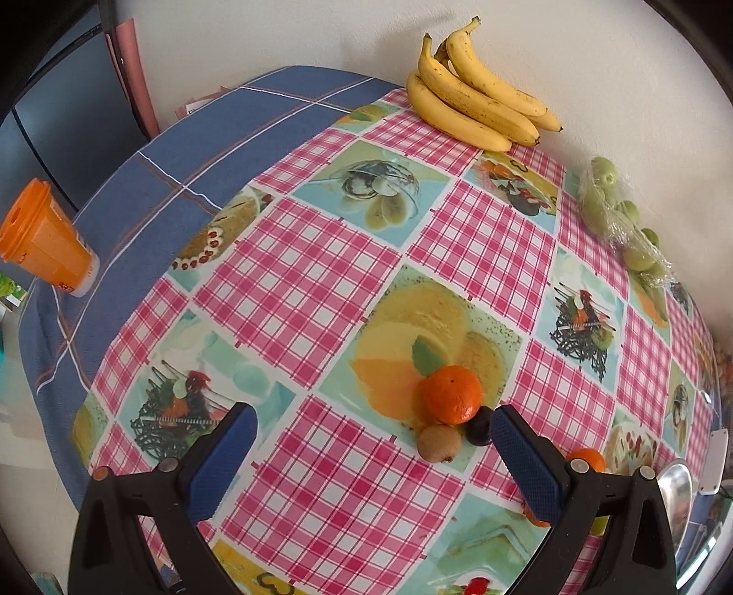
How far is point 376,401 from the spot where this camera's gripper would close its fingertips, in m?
0.05

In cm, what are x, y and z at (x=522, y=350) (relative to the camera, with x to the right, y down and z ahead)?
(11.8, 2.2, 19.8)

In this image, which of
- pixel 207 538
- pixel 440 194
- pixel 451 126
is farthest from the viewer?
pixel 451 126

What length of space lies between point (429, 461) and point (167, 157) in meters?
0.45

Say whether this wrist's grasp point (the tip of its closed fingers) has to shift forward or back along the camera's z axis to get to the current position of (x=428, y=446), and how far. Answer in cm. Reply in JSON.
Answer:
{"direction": "forward", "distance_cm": 2.0}

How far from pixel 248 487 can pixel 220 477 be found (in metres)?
0.10

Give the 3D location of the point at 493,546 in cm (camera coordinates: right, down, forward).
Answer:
(8.8, 16.3, 14.1)

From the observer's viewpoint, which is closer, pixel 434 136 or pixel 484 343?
pixel 484 343

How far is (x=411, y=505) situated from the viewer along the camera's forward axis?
153mm

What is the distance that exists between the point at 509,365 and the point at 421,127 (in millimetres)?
306

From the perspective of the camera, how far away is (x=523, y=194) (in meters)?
0.26

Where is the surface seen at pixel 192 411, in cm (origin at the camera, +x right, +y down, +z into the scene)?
(-12.4, 6.2, 15.9)

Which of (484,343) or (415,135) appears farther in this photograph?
(415,135)

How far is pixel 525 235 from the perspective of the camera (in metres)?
0.24

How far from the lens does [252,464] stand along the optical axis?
15.2 centimetres

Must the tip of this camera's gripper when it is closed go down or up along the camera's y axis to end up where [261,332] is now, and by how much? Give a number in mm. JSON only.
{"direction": "up", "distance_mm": 28}

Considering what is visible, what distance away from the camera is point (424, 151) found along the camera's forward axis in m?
0.27

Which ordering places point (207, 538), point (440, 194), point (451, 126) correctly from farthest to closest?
point (451, 126), point (440, 194), point (207, 538)

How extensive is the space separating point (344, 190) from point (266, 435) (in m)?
0.21

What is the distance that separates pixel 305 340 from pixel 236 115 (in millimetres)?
366

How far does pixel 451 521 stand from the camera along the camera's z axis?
14.9 cm

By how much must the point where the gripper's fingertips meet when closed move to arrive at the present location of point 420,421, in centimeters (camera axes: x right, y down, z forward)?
(3.2, 3.0, 4.4)

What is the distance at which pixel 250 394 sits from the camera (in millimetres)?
170

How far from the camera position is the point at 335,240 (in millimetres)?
217

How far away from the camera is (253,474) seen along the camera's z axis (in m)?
0.15

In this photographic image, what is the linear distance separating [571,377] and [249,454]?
0.833ft
